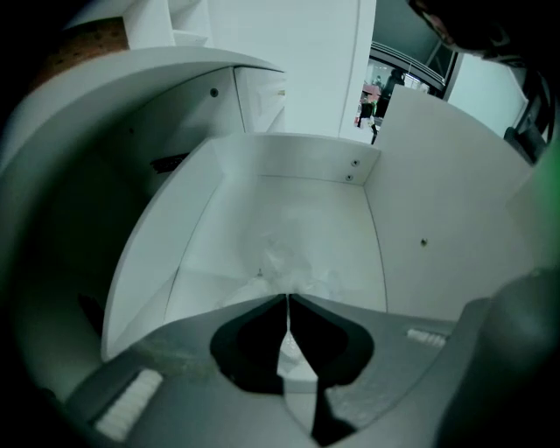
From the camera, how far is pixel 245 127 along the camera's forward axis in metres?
0.198

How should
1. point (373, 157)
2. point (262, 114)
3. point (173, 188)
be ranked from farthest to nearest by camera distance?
1. point (262, 114)
2. point (373, 157)
3. point (173, 188)

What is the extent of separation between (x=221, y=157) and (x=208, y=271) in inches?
7.68

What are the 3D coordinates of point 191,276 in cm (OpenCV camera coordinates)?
(-12.3, 6.6, 14.7)

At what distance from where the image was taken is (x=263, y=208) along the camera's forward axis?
20.1cm

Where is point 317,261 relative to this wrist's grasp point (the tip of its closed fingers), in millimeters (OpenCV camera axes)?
(33, -9, 49)

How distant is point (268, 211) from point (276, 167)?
0.087 meters

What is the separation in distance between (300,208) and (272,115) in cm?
32.5

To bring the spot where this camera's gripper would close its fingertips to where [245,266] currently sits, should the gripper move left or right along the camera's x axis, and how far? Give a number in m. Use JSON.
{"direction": "left", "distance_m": 0.056}

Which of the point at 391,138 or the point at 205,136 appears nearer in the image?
the point at 391,138

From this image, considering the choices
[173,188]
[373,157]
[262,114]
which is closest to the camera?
[173,188]

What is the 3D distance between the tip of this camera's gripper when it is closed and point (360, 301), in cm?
9.3

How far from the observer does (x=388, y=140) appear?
145mm

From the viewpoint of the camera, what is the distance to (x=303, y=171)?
0.738ft

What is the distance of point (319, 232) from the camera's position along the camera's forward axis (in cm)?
18.0

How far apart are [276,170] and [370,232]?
0.616 ft

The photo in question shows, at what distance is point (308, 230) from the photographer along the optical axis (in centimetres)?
18.1

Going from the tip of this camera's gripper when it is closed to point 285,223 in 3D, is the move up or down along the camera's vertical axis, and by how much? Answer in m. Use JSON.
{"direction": "up", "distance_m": 0.057}

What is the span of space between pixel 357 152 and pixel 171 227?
0.288m

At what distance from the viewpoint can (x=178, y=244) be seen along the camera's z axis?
5.92 inches

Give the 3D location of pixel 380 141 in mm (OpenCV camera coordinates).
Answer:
(156, -138, 165)

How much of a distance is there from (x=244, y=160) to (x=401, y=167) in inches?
9.47

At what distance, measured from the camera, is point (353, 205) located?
20.4cm

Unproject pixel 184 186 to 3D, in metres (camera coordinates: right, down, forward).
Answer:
(-0.134, -0.053, 0.149)

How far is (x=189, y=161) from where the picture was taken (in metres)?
0.150

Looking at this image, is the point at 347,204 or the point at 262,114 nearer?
the point at 347,204
